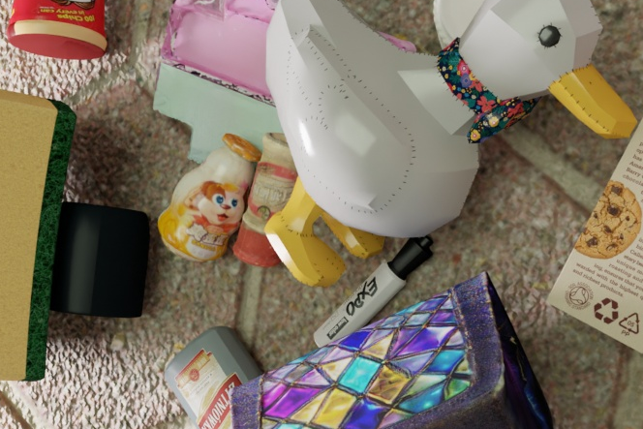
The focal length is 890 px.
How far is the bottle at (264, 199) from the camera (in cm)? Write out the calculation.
Edges: (280, 133), (253, 266)
Real size ≈ 11.1 cm
Size in the image = sqrt((280 - 253)^2 + (266 - 133)^2) = 136 px
Distance from the camera = focal length * real size / size in the image = 890 * 11.1 / 136 = 72.6 cm
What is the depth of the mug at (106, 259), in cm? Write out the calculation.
Edges: (107, 206), (93, 315)
Real size ≈ 10.0 cm
Size in the image = sqrt((107 - 93)^2 + (315 - 206)^2) = 110 px
Distance from the camera = focal length * real size / size in the image = 890 * 10.0 / 110 = 80.9 cm
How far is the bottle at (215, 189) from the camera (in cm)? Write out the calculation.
Edges: (242, 138), (181, 257)
Real size ≈ 11.3 cm
Size in the image = sqrt((242 - 181)^2 + (257 - 138)^2) = 134 px
Distance from the camera = focal length * real size / size in the image = 890 * 11.3 / 134 = 75.1 cm
